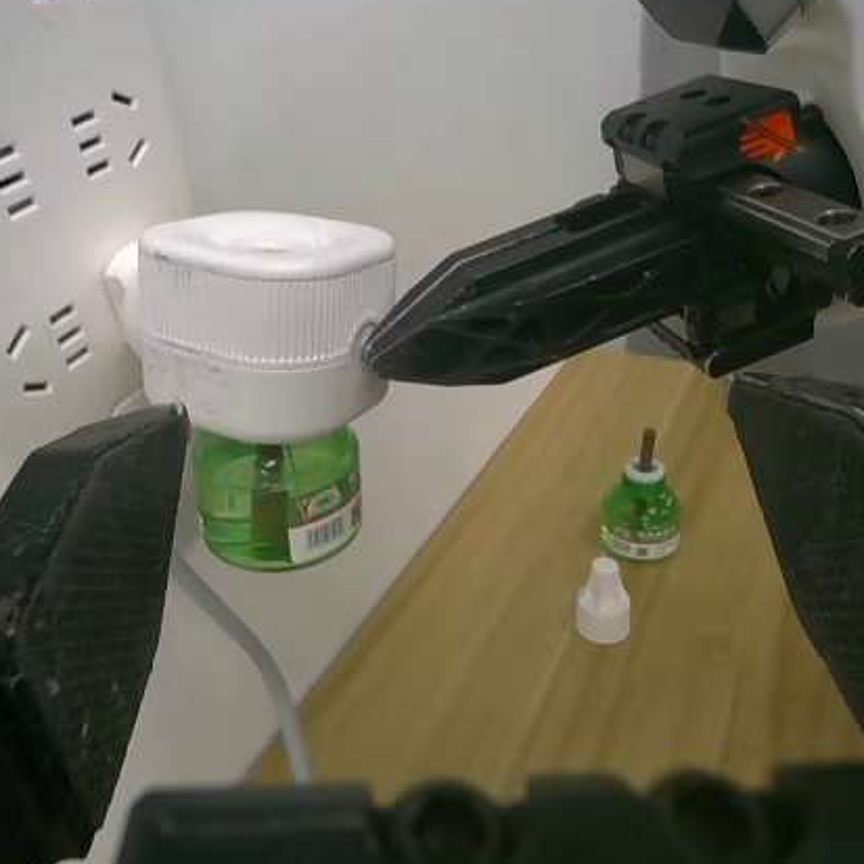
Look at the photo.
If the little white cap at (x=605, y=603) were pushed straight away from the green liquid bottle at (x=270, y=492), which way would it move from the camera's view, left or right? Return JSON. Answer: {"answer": "right"}
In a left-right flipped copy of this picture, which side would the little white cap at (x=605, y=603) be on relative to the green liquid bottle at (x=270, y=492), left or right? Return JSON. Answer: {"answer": "left"}
